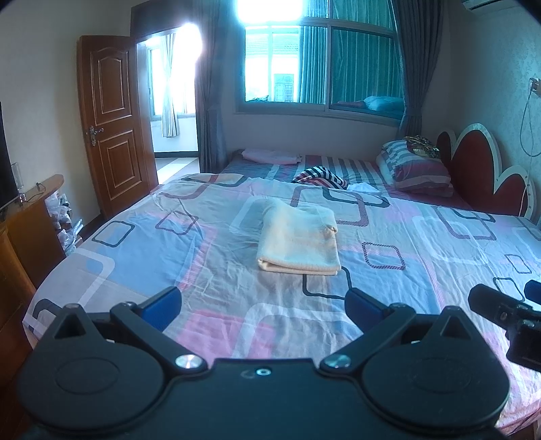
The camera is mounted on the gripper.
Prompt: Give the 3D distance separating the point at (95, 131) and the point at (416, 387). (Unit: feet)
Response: 8.7 ft.

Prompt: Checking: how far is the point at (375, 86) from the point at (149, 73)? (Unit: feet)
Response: 12.2 ft.

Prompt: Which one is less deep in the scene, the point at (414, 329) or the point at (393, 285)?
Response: The point at (414, 329).

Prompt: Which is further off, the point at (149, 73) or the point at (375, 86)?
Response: The point at (149, 73).

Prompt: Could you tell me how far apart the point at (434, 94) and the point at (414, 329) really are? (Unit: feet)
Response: 8.6 ft.

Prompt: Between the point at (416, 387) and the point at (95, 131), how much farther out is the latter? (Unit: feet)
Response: 6.0 ft.

